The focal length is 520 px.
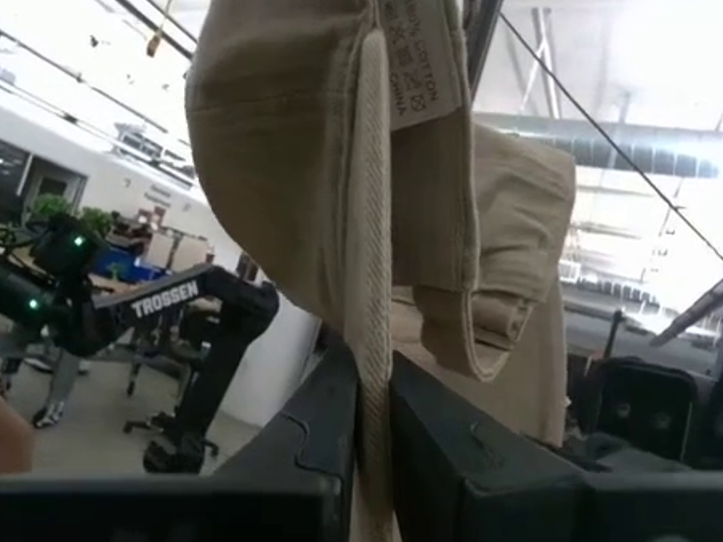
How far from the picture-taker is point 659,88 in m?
3.325

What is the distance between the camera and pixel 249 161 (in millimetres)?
130

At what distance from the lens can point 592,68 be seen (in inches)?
129.59

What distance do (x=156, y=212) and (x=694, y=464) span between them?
15.288 ft

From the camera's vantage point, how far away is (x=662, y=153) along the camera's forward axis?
144.72 inches

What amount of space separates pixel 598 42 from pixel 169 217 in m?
3.474

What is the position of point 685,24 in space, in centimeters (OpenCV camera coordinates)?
(167.5, -128.2, 285.4)

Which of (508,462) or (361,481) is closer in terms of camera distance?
(508,462)

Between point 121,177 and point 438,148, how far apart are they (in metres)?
4.692

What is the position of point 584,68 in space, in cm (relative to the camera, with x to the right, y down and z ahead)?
(135.2, -124.1, 330.5)

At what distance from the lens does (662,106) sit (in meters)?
3.473

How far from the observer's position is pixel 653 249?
410.3cm

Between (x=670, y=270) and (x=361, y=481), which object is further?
(x=670, y=270)

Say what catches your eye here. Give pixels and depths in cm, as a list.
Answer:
- label (419, 50): 12.1 cm

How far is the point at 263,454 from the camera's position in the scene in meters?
0.061

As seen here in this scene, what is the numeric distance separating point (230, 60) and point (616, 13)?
335.5 centimetres

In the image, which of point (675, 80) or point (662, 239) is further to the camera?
point (662, 239)

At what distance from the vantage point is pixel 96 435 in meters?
3.097
